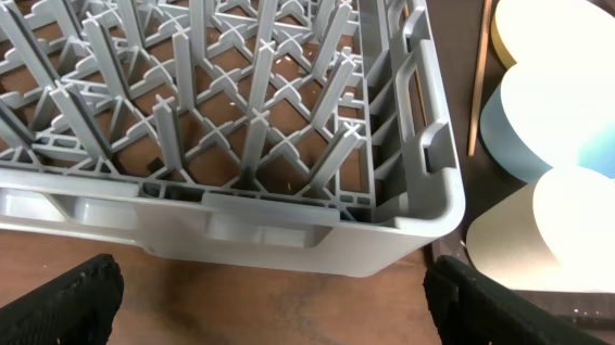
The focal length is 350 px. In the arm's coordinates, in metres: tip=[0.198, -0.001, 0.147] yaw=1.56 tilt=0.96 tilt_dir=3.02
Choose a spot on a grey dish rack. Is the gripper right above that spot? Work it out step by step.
Grey dish rack: at (34, 118)
Going straight down, the gripper lands at: (230, 313)
Offset right in the image ≈ -0.150 m
Offset up in the image ≈ 0.124 m
Image right, in the arm's axes = (cos(yaw), sin(yaw)) = (cos(1.56), sin(1.56)) = (0.011, 1.000)
Image up, in the arm's axes = (-sin(yaw), cos(yaw)) = (-1.000, 0.011)
Move = offset right * image right + offset up * image up = -0.150 * (0.011, 1.000) + 0.124 * (-1.000, 0.011) = (-0.126, -0.149) m
Target = tip + move = (0.198, -0.001) + (-0.126, -0.149) = (0.072, -0.150) m
Distance to move = sqrt((-0.126)^2 + (-0.149)^2) = 0.195 m
Lined up (within 0.02 m)? 0.195 >= 0.02, so no
